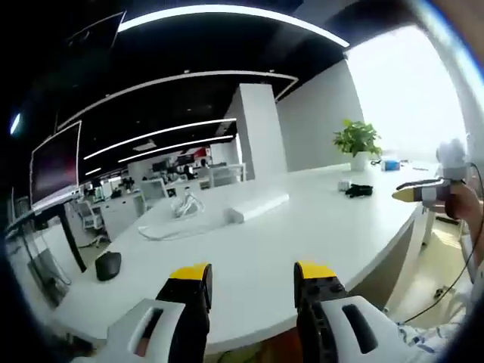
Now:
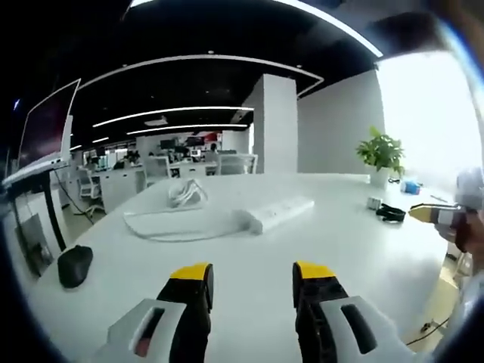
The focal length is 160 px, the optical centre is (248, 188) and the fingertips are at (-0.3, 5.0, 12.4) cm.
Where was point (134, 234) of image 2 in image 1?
[151, 239]
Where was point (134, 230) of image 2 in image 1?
[150, 237]
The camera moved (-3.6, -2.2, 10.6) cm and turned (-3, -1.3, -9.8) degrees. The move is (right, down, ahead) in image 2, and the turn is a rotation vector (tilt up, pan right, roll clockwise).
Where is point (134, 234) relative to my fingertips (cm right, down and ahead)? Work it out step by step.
Match in image 1: (151, 239)
Lens distortion: too large to triangulate
Depth by eye ≈ 24.2 cm
Right of the camera ≈ -21.9 cm
Down from the camera ≈ 9.0 cm
From the fingertips = (right, down, depth) - fingertips = (-21.9, 9.0, 24.2) - (-0.3, 5.0, 12.4) = (-21.6, 4.0, 11.8) cm
Would the fingertips close on that exact spot? no
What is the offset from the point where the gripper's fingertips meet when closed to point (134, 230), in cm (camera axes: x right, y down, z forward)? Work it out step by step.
Match in image 1: (150, 237)
Lens distortion: too large to triangulate
Depth by eye ≈ 25.3 cm
Right of the camera ≈ -22.7 cm
Down from the camera ≈ 8.4 cm
From the fingertips = (right, down, depth) - fingertips = (-22.7, 8.4, 25.3) - (-0.3, 5.0, 12.4) = (-22.4, 3.4, 12.9) cm
Would the fingertips close on that exact spot? no
